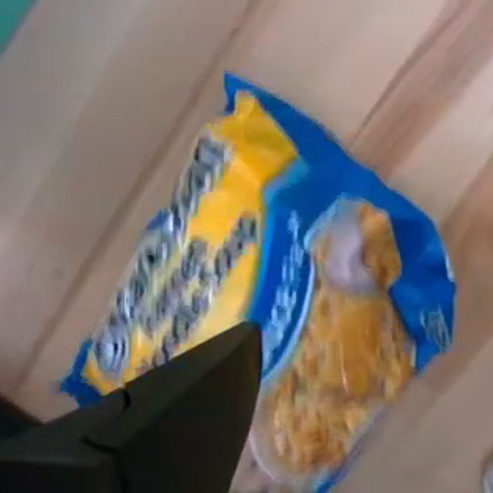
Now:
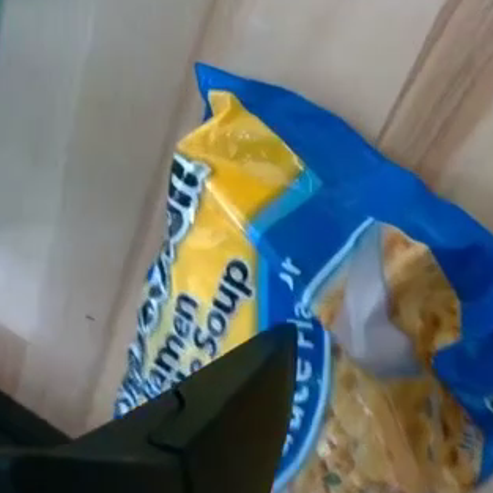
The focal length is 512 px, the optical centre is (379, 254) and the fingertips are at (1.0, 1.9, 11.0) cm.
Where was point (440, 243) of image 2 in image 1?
[394, 214]
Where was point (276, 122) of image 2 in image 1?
[283, 122]
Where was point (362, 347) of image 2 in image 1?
[345, 274]
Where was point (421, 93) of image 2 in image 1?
[382, 119]
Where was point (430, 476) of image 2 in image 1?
[381, 369]
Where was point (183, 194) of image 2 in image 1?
[204, 162]
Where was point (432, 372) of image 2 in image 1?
[386, 298]
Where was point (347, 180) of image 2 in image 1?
[333, 167]
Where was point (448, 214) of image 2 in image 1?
[395, 200]
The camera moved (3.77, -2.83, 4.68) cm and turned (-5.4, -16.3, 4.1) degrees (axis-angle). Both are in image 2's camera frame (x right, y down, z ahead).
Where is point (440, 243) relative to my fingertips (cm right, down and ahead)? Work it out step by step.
In image 1: (394, 214)
Lens distortion: small
With the camera's turn undone = (394, 214) rotated by (5.4, 16.3, -4.1) degrees = (541, 155)
Parallax in x = 541 − 440 = 101 px
Pixels from centre = 541 − 379 = 162 px
Depth = (focal length × move right − pixels from centre × move ahead) ÷ parallax = (512 × 3.77 − 162 × 4.68) ÷ 101 = (1930.24 − 758.16) ÷ 101 = 1172.08 ÷ 101 = 11.6 cm
Right of the camera = (x − centre x) × depth ÷ focal length = (440 − 379) × 11.6 ÷ 512 = 1.4 cm
Down from the camera = (y − centre y) × depth ÷ focal length = (243 − 254) × 11.6 ÷ 512 = -0.2 cm
From the fingertips = (right, down, depth) − fingertips = (1.4, -0.2, 11.6) − (1.0, 1.9, 11.0) = (0.4, -2.1, 0.6) cm
Between the fingers? maybe
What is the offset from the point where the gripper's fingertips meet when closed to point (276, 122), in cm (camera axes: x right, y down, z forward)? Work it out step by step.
In image 1: (283, 122)
Lens distortion: small
With the camera's turn undone = (283, 122) rotated by (5.4, 16.3, -4.1) degrees = (418, 73)
Parallax in x = 418 − 276 = 142 px
Pixels from centre = 418 − 379 = 39 px
Depth = (focal length × move right − pixels from centre × move ahead) ÷ parallax = (512 × 3.77 − 39 × 4.68) ÷ 142 = (1930.24 − 182.52) ÷ 142 = 1747.72 ÷ 142 = 12.3 cm
Right of the camera = (x − centre x) × depth ÷ focal length = (276 − 379) × 12.3 ÷ 512 = -2.5 cm
Down from the camera = (y − centre y) × depth ÷ focal length = (122 − 254) × 12.3 ÷ 512 = -3.2 cm
From the fingertips = (right, down, depth) − fingertips = (-2.5, -3.2, 12.3) − (1.0, 1.9, 11.0) = (-3.5, -5.1, 1.3) cm
Between the fingers? no
